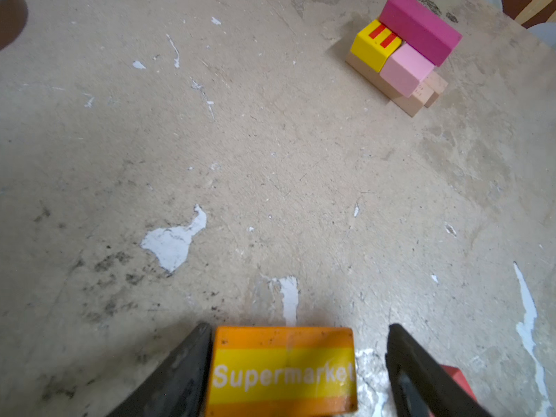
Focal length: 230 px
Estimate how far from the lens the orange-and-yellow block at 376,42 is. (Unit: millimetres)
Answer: About 174 millimetres.
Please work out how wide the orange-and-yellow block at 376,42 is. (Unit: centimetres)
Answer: Roughly 2.8 centimetres.
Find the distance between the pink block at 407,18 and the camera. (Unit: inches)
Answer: Its depth is about 6.9 inches.
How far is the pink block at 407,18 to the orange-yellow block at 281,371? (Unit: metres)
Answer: Roughly 0.225 metres in a straight line.
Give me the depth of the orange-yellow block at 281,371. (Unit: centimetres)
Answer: Estimated at 8.1 centimetres.
